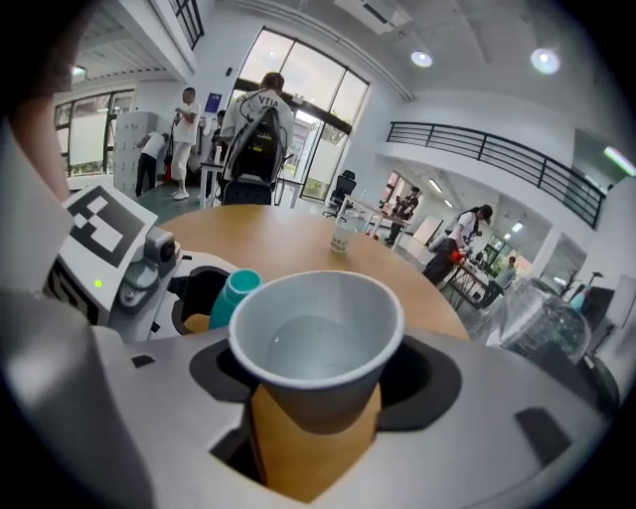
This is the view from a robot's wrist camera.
the point at (393, 256) depth - 0.7 meters.
camera range to the point at (298, 184) - 1.9 meters.
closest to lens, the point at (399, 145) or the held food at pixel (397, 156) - Held food not visible.
